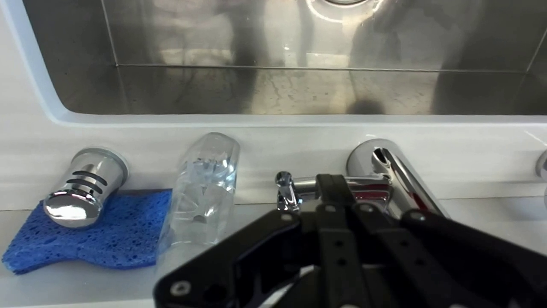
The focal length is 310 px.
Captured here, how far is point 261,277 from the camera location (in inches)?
4.38

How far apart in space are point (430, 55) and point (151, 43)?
37.3 cm

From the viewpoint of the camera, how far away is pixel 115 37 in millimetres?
383

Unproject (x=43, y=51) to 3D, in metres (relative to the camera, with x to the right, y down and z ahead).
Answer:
(-0.180, -0.082, 0.244)

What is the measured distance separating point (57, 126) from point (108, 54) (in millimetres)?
162

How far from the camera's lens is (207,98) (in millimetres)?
325

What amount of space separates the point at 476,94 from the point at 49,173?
45.4cm

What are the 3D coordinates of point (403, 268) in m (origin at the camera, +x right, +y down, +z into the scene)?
(0.035, 0.031, 0.087)

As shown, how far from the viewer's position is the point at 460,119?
0.294m

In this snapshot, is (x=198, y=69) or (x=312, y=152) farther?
(x=198, y=69)

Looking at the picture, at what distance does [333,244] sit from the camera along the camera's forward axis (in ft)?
0.317

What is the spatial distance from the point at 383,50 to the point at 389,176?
0.245 meters

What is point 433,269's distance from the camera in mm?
86

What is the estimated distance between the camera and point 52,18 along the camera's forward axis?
26.1cm

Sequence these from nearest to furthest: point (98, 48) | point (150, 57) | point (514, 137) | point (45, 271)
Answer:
point (45, 271)
point (514, 137)
point (98, 48)
point (150, 57)

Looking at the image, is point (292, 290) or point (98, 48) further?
point (98, 48)

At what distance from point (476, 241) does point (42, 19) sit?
31.6 cm

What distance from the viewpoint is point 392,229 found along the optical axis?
10.6 centimetres

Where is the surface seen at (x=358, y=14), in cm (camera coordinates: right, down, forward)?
(10.5, -18.0, 39.9)

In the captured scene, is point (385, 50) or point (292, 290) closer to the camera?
point (292, 290)

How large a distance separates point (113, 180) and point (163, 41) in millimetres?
211

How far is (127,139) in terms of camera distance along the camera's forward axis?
0.269 meters

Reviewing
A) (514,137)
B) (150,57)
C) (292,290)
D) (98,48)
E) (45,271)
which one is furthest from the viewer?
(150,57)
